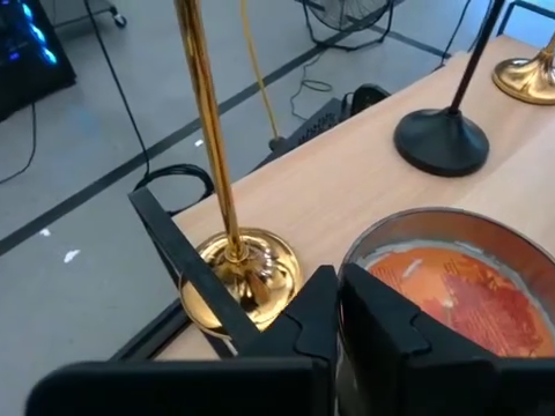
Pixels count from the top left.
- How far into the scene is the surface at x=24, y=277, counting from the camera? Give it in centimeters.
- About 136.2 cm.
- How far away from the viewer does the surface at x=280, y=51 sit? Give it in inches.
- About 90.7 in.
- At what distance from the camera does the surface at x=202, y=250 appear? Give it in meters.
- About 0.209 m.
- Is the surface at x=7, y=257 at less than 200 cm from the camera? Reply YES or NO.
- YES.
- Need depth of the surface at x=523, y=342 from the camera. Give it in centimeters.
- About 11.4 cm.
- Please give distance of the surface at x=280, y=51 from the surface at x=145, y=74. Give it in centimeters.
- About 80.6 cm.
